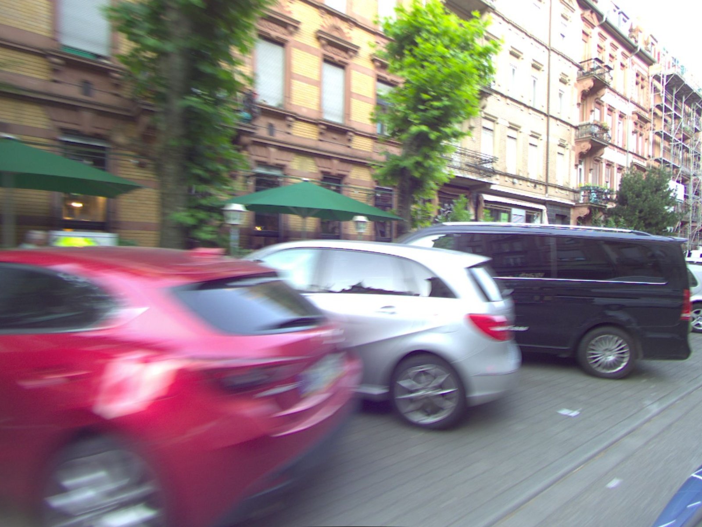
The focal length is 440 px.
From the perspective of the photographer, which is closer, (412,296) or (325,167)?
(412,296)

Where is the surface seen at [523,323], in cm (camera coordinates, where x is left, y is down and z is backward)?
(-226, 75, -569)

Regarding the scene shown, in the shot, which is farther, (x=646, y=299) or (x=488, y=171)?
(x=488, y=171)

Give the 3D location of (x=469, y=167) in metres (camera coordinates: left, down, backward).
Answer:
(-5.14, -3.99, -18.83)

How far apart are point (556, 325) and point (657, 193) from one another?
24.4 meters

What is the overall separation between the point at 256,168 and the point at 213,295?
1091 cm

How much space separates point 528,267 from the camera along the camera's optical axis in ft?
18.0

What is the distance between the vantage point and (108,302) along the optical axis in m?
2.18

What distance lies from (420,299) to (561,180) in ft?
79.8

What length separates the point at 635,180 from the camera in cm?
2506

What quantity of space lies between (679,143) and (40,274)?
4777cm

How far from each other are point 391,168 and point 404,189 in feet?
3.55

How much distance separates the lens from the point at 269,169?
1322 cm

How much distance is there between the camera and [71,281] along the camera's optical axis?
7.69 ft

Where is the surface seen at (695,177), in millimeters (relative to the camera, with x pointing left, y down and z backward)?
(-29629, -7154, -37059)

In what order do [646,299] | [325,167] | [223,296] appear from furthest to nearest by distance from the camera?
1. [325,167]
2. [646,299]
3. [223,296]

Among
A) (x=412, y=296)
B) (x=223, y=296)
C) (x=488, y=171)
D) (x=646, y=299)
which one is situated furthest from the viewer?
(x=488, y=171)

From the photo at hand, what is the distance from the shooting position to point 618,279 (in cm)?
592

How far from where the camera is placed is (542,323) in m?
5.60

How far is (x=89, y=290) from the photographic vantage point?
2.21m

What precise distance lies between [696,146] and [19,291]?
158ft

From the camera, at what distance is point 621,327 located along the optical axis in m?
5.49

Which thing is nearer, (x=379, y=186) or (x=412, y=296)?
(x=412, y=296)
